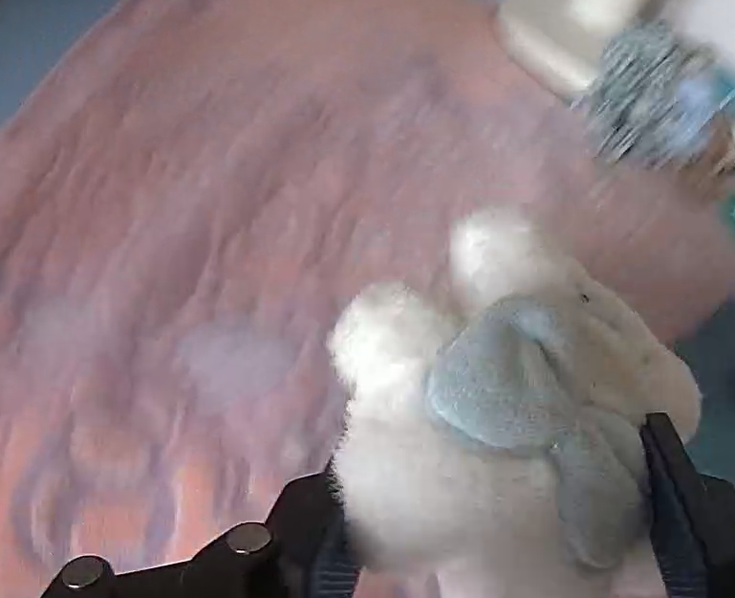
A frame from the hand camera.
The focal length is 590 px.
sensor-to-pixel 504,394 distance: 10 cm
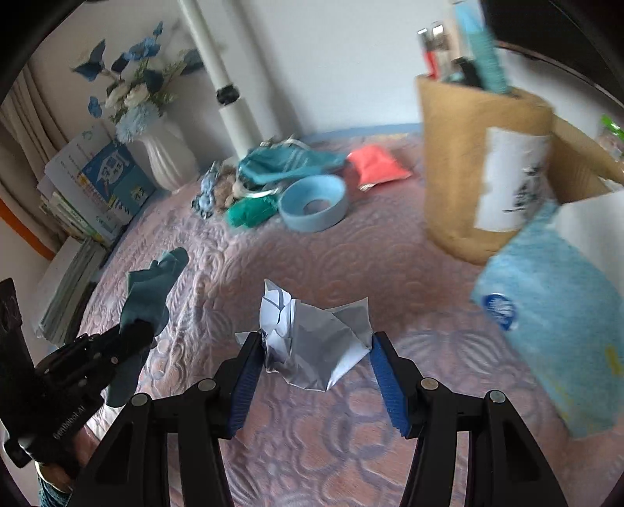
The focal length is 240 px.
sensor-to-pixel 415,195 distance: 21 cm
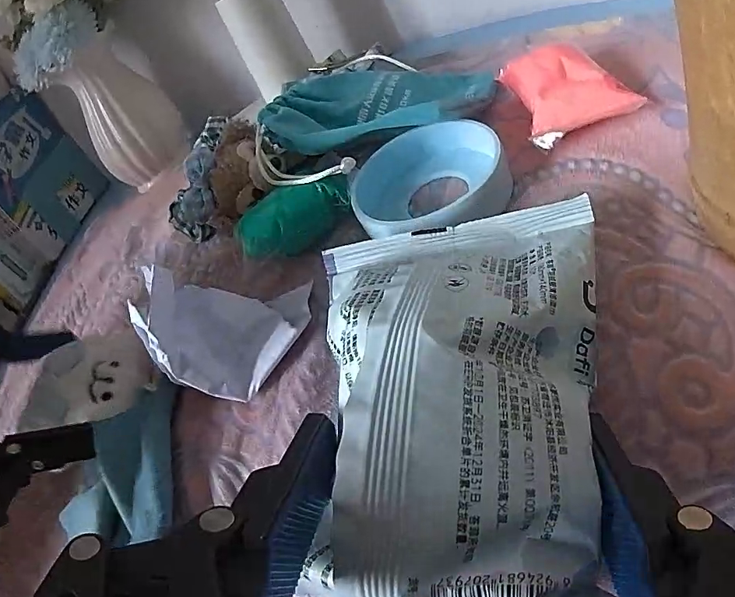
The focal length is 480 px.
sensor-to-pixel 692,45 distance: 9 cm
